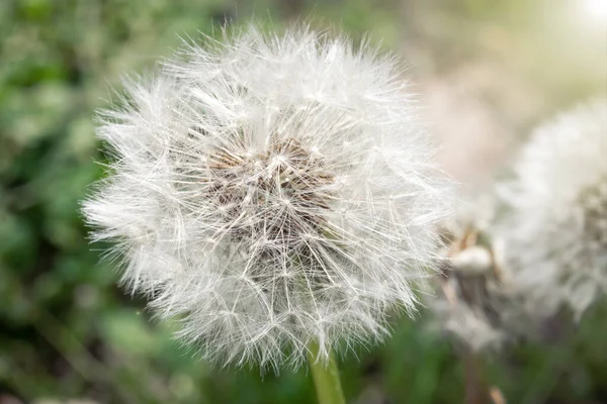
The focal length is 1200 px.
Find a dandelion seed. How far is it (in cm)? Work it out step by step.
Location: (272, 194)
Edges: (111, 164), (433, 227)
Size in pixels = sqrt((433 - 111)^2 + (227 - 164)^2) = 328 px
Real size: about 4.4 cm
Distance = focal length * real size / size in pixels = 1200 * 4.4 / 328 = 16.1 cm
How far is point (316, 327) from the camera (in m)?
0.16
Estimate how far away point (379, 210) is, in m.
0.16
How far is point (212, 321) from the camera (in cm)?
15.9
